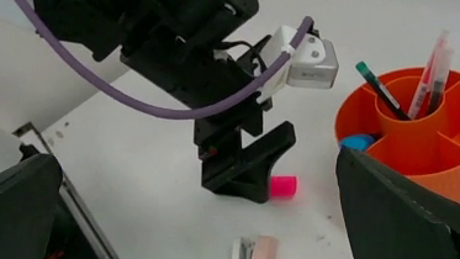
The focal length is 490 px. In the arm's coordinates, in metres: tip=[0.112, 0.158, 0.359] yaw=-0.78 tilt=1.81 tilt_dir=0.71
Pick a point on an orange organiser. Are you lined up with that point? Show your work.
Orange organiser: at (447, 151)
Spot straight below the gripper: below the picture
Error right in the picture ≈ 0.133 m
Error up in the picture ≈ 0.213 m
Picture right, in the arm's axes = (cos(yaw), sin(yaw)) = (cos(-0.78), sin(-0.78)) = (0.711, -0.703)
Picture up, in the arm's axes = (-sin(yaw), cos(yaw)) = (0.703, 0.711)
Move = error right · picture right + error up · picture up = 0.133 · (0.711, -0.703) + 0.213 · (0.703, 0.711) = (0.244, 0.058) m
Target = tip + move = (0.112, 0.158) + (0.244, 0.058) = (0.356, 0.216) m
Length of the move = √(0.244² + 0.058²) = 0.251 m
Lined up (within 0.02 m)? 0.251 ≥ 0.02, so no
